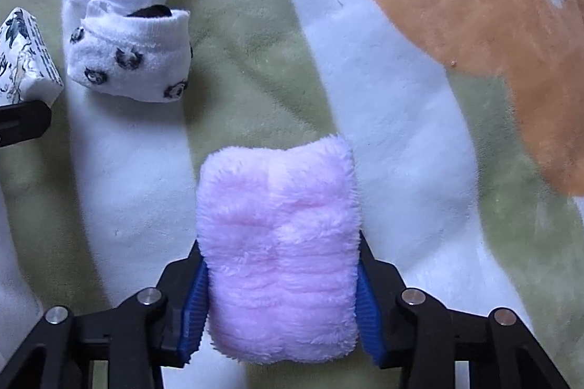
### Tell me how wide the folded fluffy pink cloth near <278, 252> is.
Approximately 5 centimeters

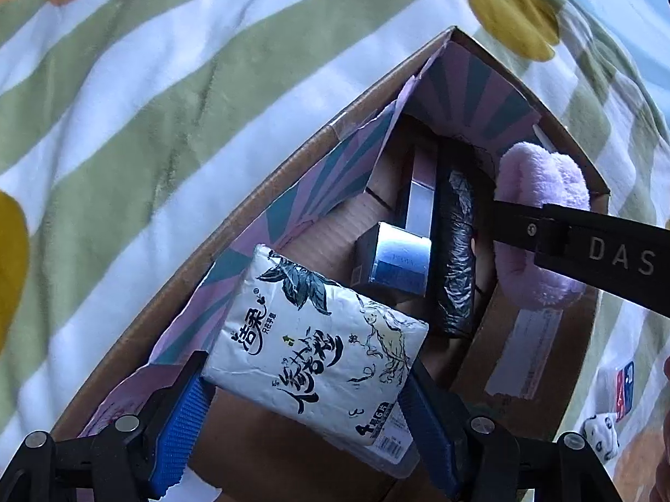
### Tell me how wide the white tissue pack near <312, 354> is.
Approximately 6 centimeters

